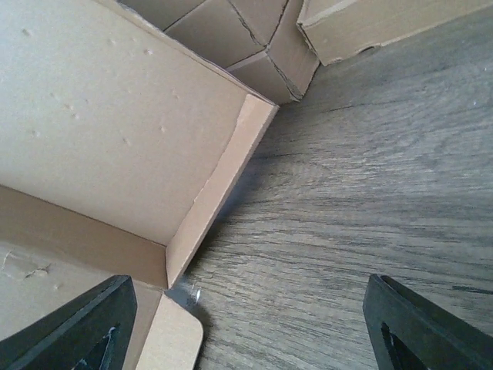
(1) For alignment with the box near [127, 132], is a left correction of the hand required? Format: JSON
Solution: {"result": true}
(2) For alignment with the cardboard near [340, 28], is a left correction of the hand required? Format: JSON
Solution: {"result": false}
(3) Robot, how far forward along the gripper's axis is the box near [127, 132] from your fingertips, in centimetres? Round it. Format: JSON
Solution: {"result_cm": 18}
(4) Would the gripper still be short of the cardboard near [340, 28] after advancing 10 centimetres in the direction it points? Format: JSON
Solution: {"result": true}
